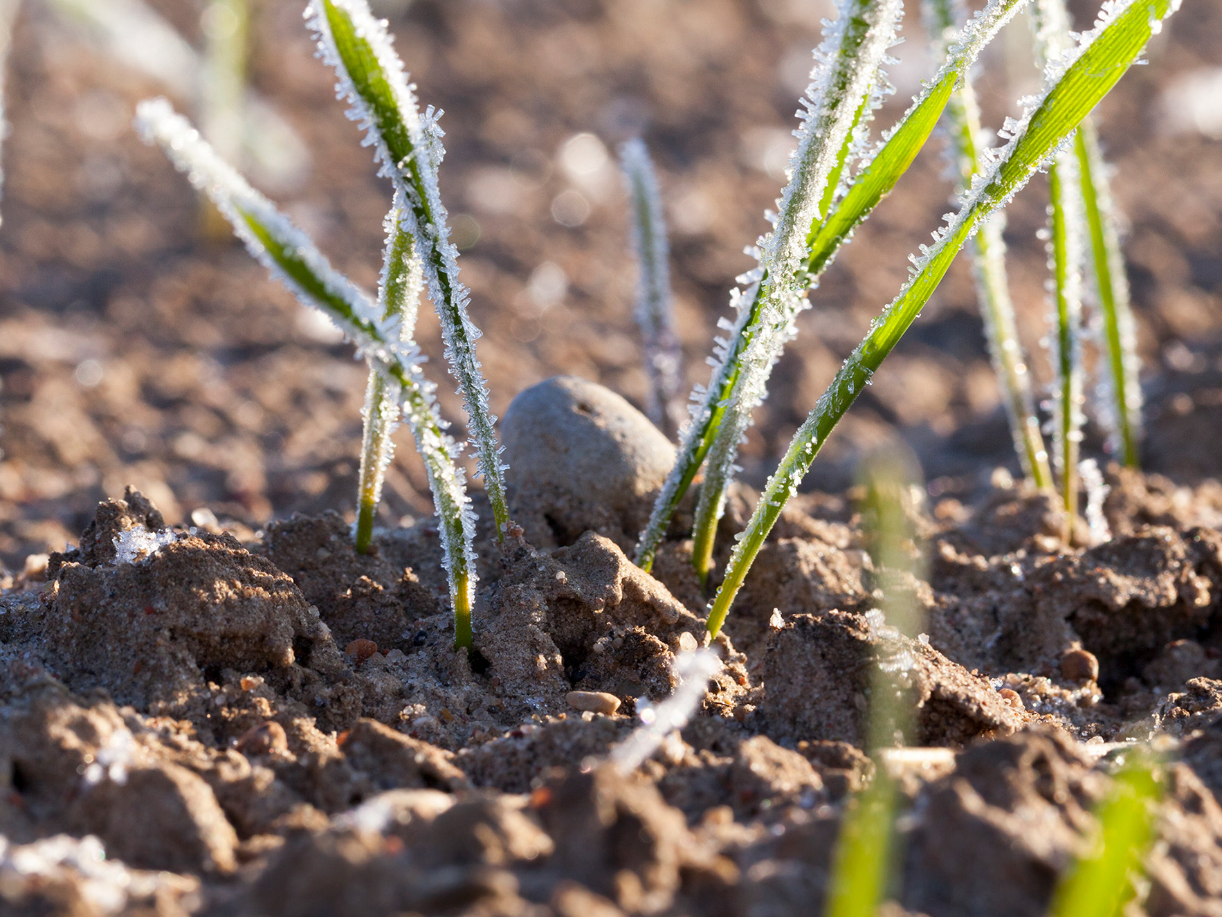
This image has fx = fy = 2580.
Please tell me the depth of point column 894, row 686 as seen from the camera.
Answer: Relative to the camera, point column 894, row 686 sits at a depth of 22.6 centimetres.
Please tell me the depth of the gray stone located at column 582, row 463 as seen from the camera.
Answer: Relative to the camera, the gray stone located at column 582, row 463 sits at a depth of 25.6 centimetres.
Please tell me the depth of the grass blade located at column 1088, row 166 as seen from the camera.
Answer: Relative to the camera, the grass blade located at column 1088, row 166 sits at a depth of 26.7 centimetres.
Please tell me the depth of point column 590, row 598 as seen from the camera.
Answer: Relative to the camera, point column 590, row 598 sits at a depth of 23.7 centimetres.
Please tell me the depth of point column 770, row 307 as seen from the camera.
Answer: Relative to the camera, point column 770, row 307 sits at a depth of 23.4 centimetres.
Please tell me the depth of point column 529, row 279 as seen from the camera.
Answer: Relative to the camera, point column 529, row 279 sits at a depth of 38.5 centimetres.
